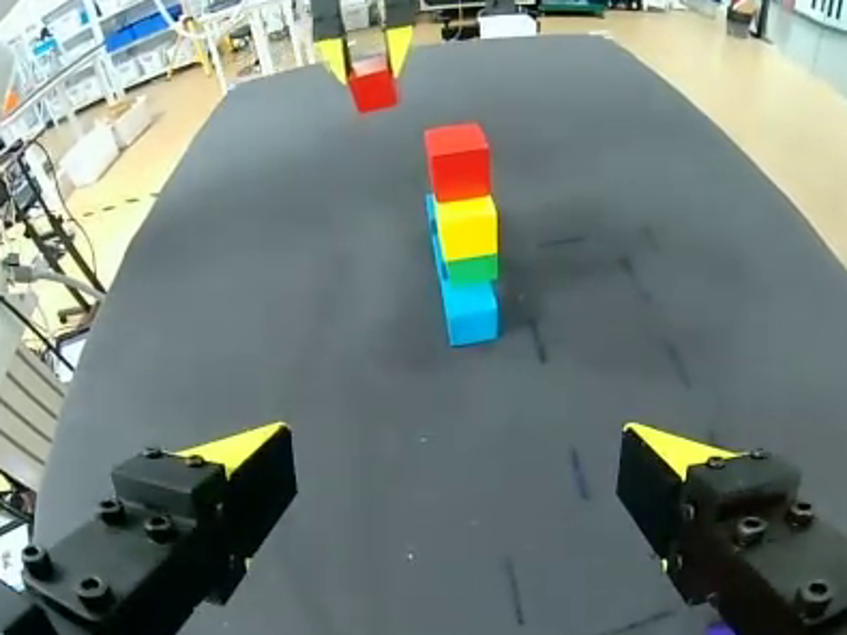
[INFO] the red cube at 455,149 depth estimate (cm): 22
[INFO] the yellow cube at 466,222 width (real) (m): 0.03
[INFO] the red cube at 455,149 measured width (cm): 3
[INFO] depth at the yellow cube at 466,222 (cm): 23
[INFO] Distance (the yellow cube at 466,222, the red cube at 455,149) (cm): 4
